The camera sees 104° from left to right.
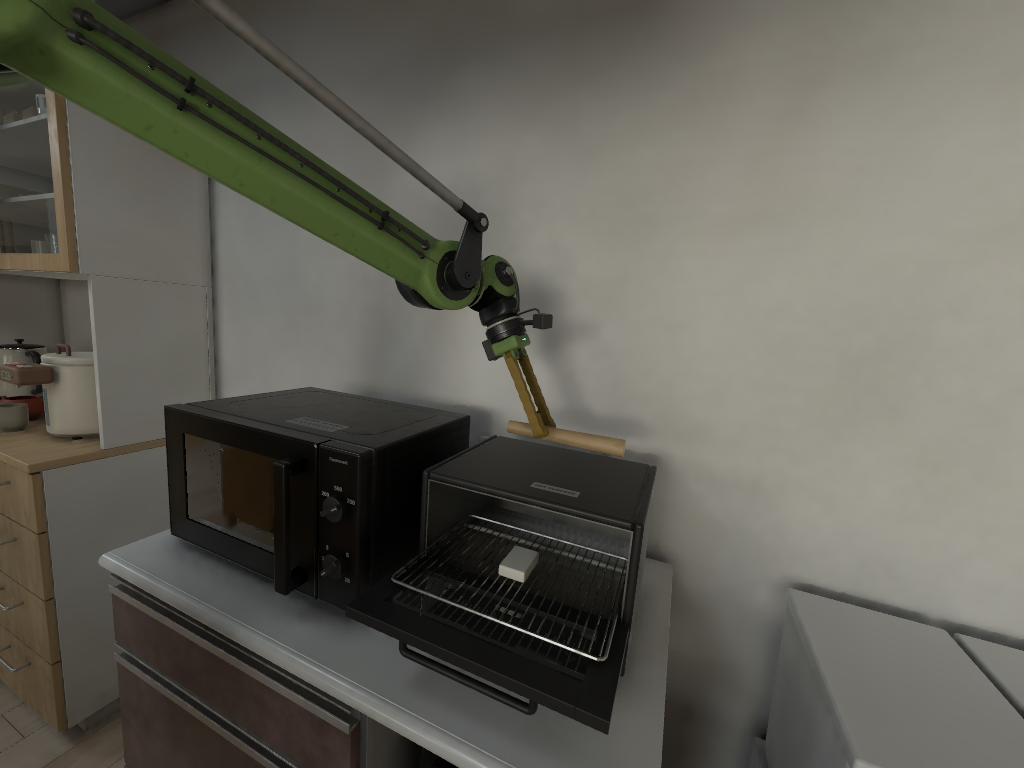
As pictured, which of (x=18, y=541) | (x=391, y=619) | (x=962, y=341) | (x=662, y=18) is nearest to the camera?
(x=391, y=619)

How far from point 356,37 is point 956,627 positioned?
1.756 m

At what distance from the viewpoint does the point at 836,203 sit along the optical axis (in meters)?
0.684

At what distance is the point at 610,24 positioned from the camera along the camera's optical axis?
79.1 cm

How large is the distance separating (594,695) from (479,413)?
66.2 cm

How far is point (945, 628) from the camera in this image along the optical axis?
2.252 ft

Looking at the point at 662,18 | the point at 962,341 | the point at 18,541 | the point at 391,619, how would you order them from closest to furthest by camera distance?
the point at 391,619, the point at 962,341, the point at 662,18, the point at 18,541

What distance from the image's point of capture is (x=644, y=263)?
2.668 feet

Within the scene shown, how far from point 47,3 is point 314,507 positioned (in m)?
0.563

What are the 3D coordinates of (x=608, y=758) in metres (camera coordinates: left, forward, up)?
(-0.107, 0.446, -0.414)

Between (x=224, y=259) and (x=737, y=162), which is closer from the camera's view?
(x=737, y=162)

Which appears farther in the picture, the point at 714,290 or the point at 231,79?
the point at 231,79

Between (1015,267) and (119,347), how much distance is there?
1.941m

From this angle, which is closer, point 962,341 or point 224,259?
point 962,341

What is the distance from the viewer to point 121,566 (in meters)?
0.707

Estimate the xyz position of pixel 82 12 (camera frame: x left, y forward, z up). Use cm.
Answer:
(31.7, 29.8, 27.4)

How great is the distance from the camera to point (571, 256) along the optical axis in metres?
0.869

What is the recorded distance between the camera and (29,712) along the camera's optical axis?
1.239 m

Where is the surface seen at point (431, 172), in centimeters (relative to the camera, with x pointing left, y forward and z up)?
(19.5, 98.1, 51.3)

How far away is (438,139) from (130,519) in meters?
1.409

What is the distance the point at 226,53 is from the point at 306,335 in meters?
0.880

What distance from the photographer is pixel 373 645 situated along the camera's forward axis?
1.885ft

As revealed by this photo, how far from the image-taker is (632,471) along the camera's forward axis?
26.97 inches
